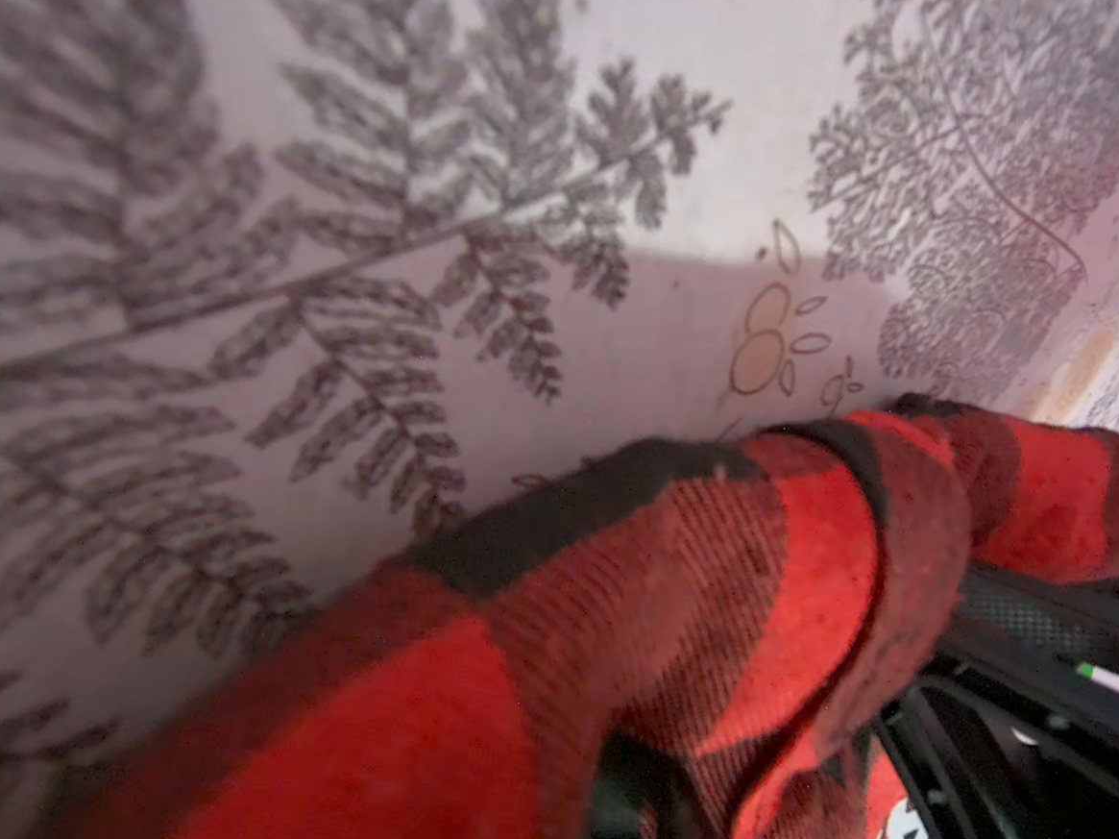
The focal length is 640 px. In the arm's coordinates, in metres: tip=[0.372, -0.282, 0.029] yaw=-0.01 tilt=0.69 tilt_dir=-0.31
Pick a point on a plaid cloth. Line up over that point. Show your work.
Plaid cloth: pixel (617, 669)
Spot straight below the gripper: (557, 708)
Gap right in the image ≈ -0.003 m
Gap up in the image ≈ 0.038 m
Image right, in the arm's axes = (cos(yaw), sin(yaw)) = (cos(-0.01), sin(-0.01)) = (1.000, -0.010)
Image up, in the arm's axes = (-sin(yaw), cos(yaw)) = (0.010, 1.000)
Move = gap right · image right + gap up · image up = -0.003 · (1.000, -0.010) + 0.038 · (0.010, 1.000) = (-0.003, 0.038) m
New position = tip + move = (0.372, -0.282) + (-0.003, 0.038) = (0.369, -0.244) m
Length of the move = √((-0.003)² + 0.038²) = 0.038 m
Lined up before moving (within 0.02 m)? 0.038 ≥ 0.02, so no
